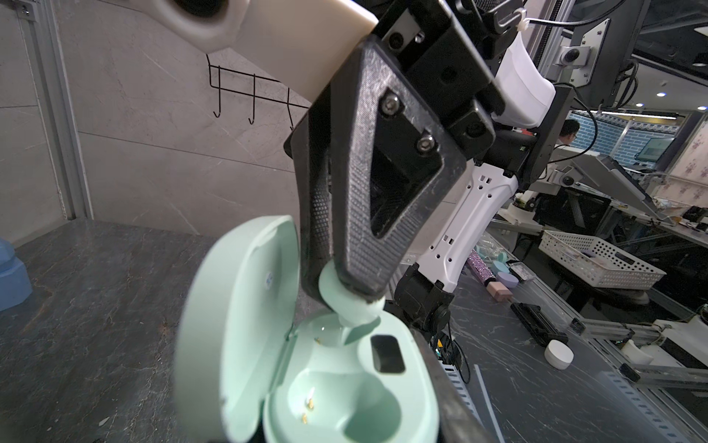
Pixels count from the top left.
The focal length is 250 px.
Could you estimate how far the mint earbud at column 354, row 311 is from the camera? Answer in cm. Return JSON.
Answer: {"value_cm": 7.2}
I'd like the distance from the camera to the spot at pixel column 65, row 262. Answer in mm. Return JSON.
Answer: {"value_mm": 464}
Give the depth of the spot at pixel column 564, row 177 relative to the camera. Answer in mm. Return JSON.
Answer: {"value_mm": 718}
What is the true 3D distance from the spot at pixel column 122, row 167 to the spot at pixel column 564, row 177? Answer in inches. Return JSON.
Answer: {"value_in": 46.5}
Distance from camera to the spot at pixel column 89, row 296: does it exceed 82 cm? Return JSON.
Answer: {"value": false}
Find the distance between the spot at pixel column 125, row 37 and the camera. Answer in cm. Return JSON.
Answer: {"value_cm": 50.9}
